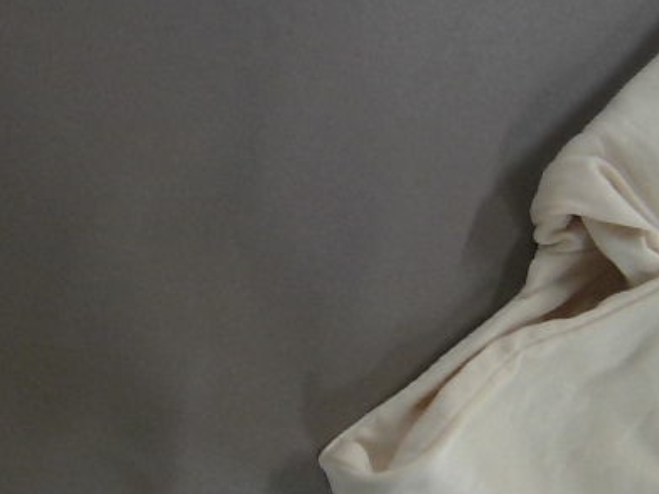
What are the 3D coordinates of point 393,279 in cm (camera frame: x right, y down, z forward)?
(1.6, 0.8, 19.8)

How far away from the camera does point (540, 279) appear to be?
0.205 metres

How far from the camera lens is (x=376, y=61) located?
0.644 feet

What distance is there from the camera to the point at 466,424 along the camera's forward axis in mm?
189

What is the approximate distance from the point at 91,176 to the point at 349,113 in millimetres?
64

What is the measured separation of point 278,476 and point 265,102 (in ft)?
0.293

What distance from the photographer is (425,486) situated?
183 millimetres

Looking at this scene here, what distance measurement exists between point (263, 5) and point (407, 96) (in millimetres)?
42

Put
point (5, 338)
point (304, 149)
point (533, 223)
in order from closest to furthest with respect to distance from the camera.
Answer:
point (5, 338) < point (304, 149) < point (533, 223)

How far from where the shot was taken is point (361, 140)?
195 mm

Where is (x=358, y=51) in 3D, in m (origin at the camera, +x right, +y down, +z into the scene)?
(0.007, -0.049, 0.195)

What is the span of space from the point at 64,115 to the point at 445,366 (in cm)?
10.8

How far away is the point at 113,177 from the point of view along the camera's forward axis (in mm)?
174

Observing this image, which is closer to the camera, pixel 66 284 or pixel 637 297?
pixel 66 284

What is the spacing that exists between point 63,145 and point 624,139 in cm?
13.6

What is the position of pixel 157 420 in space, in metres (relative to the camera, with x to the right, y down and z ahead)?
(-0.039, 0.039, 0.177)

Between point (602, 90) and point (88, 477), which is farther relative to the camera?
point (602, 90)

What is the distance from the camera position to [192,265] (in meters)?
0.180

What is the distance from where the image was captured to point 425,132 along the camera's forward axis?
0.201 m

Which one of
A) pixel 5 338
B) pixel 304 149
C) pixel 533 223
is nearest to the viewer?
pixel 5 338

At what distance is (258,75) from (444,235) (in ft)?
0.205

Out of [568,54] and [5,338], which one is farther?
[568,54]

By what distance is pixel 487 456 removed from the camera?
194 mm
